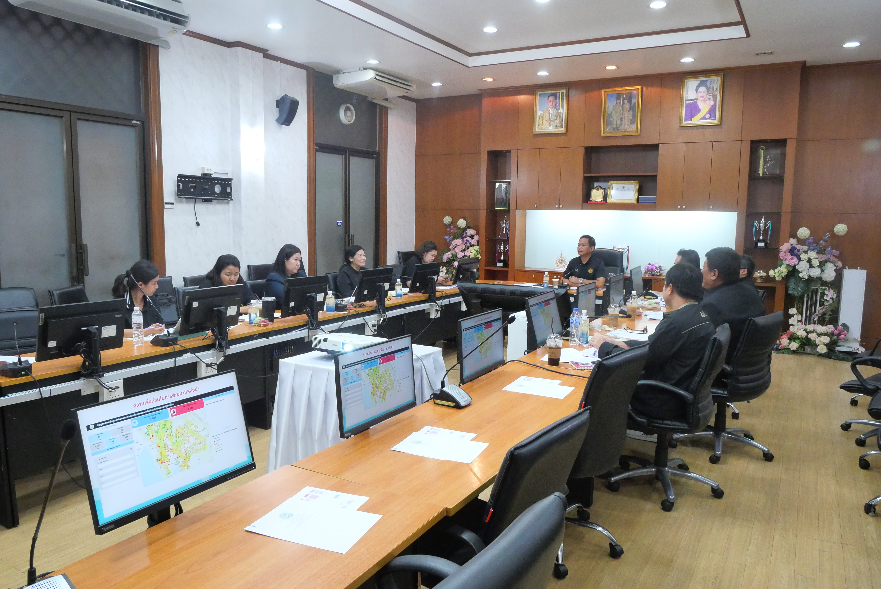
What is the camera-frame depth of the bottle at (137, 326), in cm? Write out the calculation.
Opposite edges: (137, 306), (138, 346)
Real span across the line of sight ~ 24.6 cm
Apparent span = sqrt((138 - 137)**2 + (346 - 306)**2) = 40 px
Focal length ~ 590 px
Depth = focal length * real span / apparent span = 590 * 24.6 / 40 = 362.9 cm
